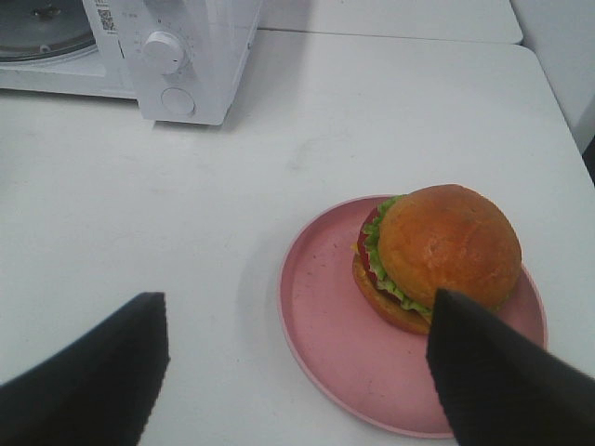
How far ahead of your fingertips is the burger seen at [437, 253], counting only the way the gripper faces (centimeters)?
Roughly 18.0cm

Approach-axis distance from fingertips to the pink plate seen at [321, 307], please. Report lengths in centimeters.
Roughly 22.6cm

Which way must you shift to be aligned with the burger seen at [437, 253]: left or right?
Right

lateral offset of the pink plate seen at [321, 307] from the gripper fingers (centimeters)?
Right by 2.5cm

